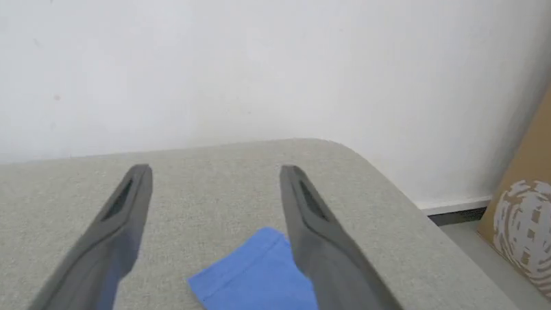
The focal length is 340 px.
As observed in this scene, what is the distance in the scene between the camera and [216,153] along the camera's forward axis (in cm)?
46.4

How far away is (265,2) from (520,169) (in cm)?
64.0

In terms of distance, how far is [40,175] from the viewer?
37.3cm

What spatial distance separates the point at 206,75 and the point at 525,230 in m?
0.729

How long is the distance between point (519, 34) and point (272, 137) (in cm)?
49.8

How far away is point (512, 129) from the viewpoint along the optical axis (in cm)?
82.2

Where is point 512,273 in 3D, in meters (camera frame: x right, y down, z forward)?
(0.507, 0.255, 0.826)

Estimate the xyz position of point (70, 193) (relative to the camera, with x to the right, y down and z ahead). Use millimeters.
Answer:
(-224, 43, 345)

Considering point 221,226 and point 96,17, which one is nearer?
point 221,226

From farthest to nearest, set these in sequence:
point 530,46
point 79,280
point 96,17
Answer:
1. point 530,46
2. point 96,17
3. point 79,280

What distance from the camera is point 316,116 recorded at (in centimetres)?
65.6

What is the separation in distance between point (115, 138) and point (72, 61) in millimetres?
148

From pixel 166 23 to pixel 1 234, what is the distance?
0.350 meters

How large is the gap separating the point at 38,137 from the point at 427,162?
2.575 feet

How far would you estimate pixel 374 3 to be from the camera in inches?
22.28

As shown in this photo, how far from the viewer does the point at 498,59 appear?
70.0cm

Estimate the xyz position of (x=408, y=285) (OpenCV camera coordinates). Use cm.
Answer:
(10.8, 10.7, 30.6)

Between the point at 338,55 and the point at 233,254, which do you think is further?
the point at 338,55

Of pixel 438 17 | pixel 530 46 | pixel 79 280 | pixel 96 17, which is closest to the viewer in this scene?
pixel 79 280

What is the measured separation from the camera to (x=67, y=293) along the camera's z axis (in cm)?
6.1

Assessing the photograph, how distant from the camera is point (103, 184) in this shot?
367 millimetres

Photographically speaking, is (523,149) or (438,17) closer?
(438,17)

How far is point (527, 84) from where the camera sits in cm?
76.0
